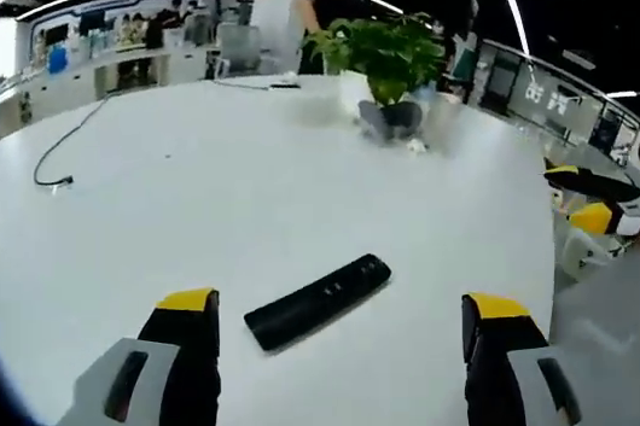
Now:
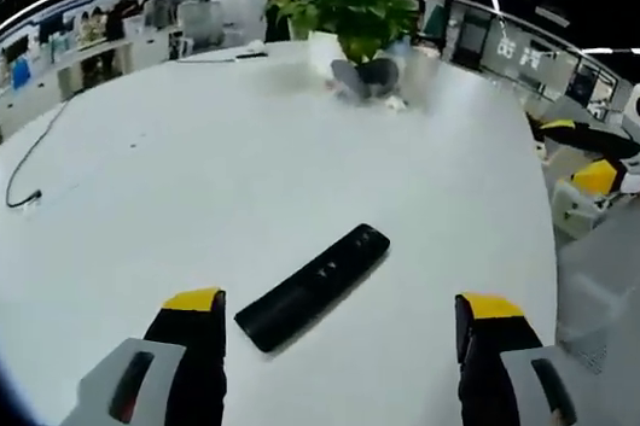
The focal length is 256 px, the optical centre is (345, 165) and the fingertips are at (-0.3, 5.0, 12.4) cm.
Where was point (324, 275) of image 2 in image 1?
[329, 293]
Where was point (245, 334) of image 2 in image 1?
[250, 332]
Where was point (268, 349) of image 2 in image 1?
[269, 348]
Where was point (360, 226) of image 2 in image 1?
[366, 255]
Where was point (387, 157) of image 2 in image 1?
[402, 196]
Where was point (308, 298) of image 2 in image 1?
[313, 310]
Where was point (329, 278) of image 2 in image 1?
[333, 296]
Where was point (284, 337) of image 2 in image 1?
[285, 339]
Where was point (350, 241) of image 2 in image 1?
[356, 267]
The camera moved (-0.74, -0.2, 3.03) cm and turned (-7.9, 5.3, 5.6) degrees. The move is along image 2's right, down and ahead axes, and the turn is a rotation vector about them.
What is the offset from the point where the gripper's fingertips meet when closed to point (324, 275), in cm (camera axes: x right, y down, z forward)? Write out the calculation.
Same point in image 1: (329, 293)
Lens distortion: too large to triangulate
Depth ≈ 19.2 cm
Right of the camera ≈ -1.7 cm
Down from the camera ≈ 8.8 cm
From the fingertips = (right, down, depth) - fingertips = (-1.7, 8.8, 19.2) - (-0.3, 5.0, 12.4) = (-1.4, 3.8, 6.8) cm
Between the fingers? no
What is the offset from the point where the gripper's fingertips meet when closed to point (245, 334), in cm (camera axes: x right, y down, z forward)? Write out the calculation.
Same point in image 1: (250, 332)
Lens distortion: too large to triangulate
Depth ≈ 14.7 cm
Right of the camera ≈ -7.3 cm
Down from the camera ≈ 12.4 cm
From the fingertips = (right, down, depth) - fingertips = (-7.3, 12.4, 14.7) - (-0.3, 5.0, 12.4) = (-7.0, 7.4, 2.3) cm
Between the fingers? no
